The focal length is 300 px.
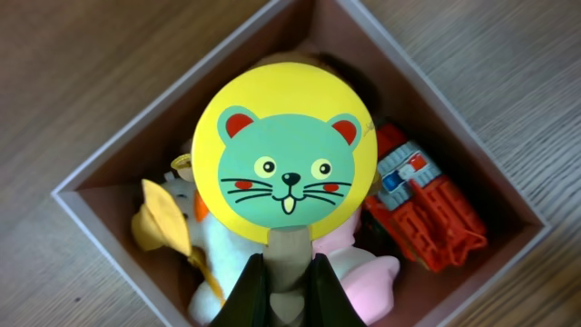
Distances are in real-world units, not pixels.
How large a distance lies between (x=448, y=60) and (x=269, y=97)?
23.5 centimetres

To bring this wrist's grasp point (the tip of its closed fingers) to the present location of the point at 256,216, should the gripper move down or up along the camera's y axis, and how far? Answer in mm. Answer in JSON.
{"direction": "up", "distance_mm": 20}

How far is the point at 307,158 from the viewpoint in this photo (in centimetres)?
7.5

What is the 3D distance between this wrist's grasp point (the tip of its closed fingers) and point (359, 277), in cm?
9.8

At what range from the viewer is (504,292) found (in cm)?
25.0

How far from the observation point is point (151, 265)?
0.18m

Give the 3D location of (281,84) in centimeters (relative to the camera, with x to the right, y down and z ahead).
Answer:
(-0.2, -1.9, 7.2)

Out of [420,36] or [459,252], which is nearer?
[459,252]

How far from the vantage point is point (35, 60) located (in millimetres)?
246

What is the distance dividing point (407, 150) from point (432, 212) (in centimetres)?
4.0

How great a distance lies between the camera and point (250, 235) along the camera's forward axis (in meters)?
0.08

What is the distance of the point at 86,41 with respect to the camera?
0.25 metres

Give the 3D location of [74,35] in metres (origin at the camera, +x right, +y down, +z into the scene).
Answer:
(-0.183, -0.109, 0.246)

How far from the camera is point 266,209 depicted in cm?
7.7

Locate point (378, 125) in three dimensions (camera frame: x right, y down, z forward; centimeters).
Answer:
(6.4, -2.9, 22.0)

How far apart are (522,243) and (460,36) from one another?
0.572 feet

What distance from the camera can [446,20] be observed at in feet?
0.81

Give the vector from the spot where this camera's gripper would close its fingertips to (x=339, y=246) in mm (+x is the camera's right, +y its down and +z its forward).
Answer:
(34, 22, 106)

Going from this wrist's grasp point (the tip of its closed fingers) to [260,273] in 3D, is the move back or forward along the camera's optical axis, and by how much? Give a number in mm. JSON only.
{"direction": "back", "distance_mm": 18}

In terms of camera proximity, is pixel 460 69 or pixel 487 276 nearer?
pixel 487 276

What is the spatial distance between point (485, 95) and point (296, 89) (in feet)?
0.80

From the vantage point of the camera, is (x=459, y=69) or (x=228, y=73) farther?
(x=459, y=69)

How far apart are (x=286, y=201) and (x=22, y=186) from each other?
11.13 inches

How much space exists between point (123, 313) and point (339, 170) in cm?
26.2

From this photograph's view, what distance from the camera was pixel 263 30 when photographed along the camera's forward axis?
0.17 m
